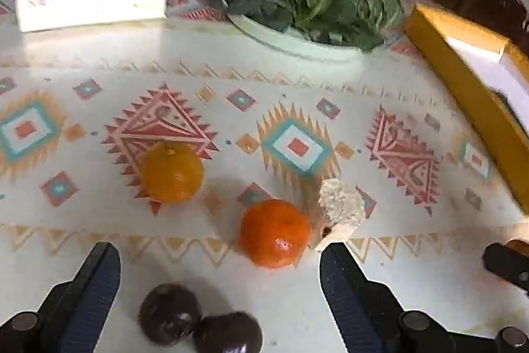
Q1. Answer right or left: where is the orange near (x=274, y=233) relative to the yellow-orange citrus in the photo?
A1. Right.

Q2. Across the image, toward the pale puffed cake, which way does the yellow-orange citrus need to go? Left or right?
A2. Right.

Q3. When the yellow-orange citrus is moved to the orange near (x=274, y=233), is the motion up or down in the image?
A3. Down.

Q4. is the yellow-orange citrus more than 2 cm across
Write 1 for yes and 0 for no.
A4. 1

